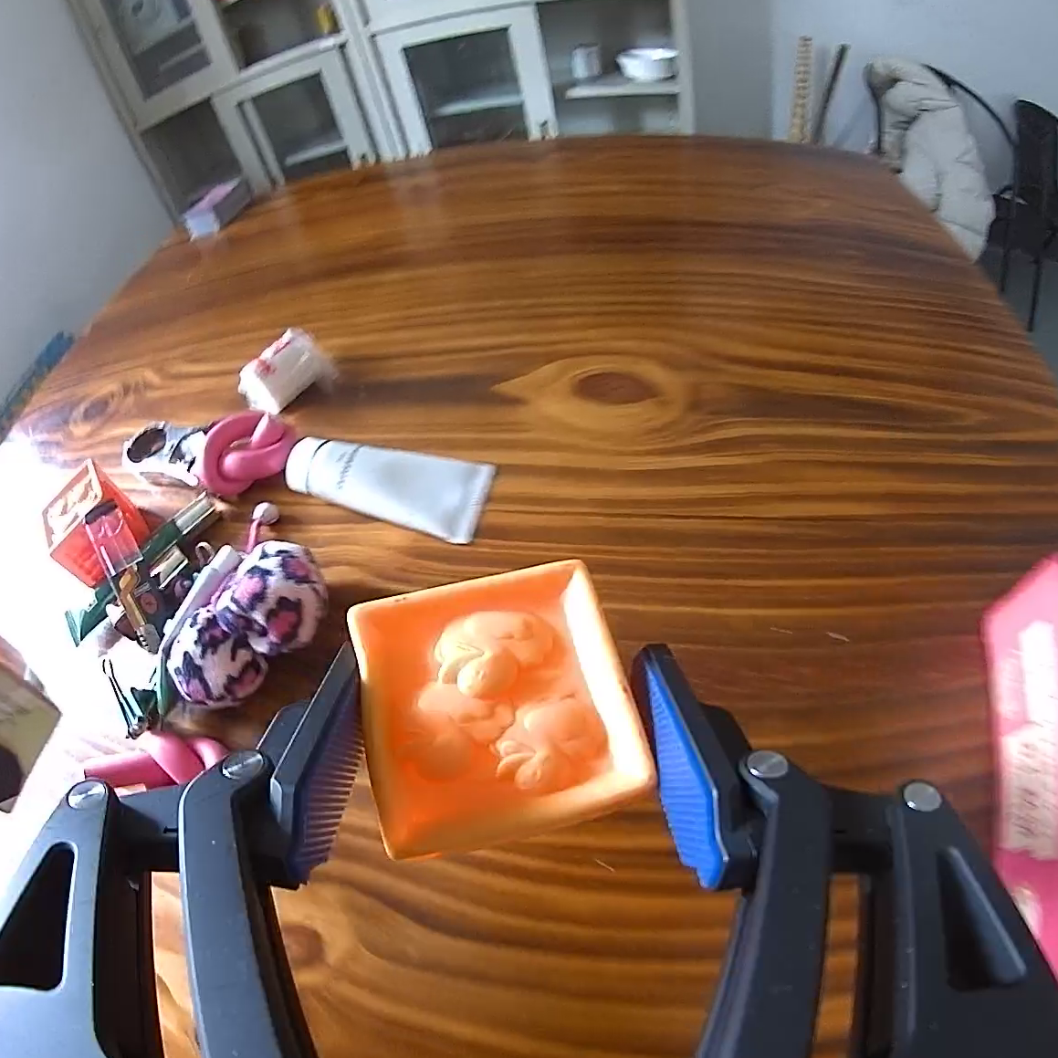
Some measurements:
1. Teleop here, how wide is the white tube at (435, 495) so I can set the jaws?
36 millimeters
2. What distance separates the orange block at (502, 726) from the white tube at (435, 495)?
179 millimeters
